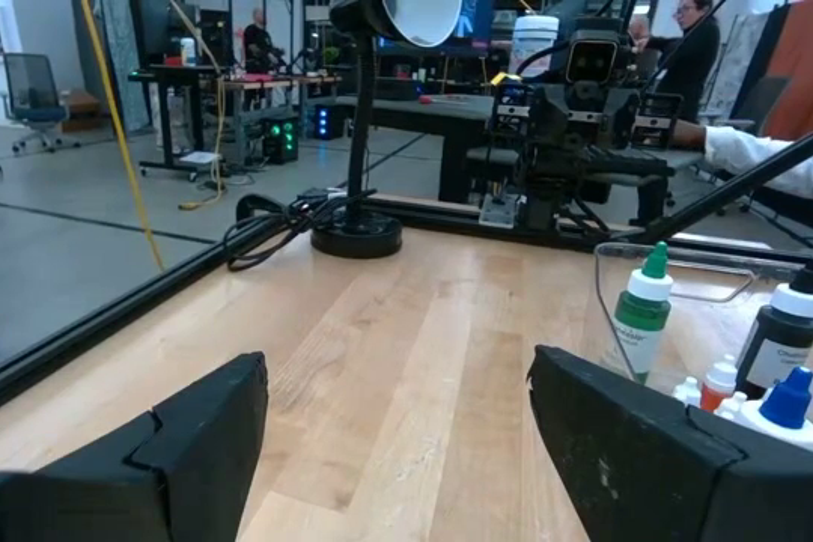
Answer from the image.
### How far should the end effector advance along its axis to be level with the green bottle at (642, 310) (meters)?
0.230 meters

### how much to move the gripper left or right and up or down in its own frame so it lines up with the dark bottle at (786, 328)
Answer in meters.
0.297 meters right, 0.096 meters down

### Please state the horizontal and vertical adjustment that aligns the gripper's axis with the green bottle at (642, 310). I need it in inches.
8.0 inches right, 3.5 inches down

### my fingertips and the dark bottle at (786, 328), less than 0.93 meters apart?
yes

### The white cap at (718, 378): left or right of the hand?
right

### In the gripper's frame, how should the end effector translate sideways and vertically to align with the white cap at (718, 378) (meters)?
0.244 meters right, 0.125 meters down

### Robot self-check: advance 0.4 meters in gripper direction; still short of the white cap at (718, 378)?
no

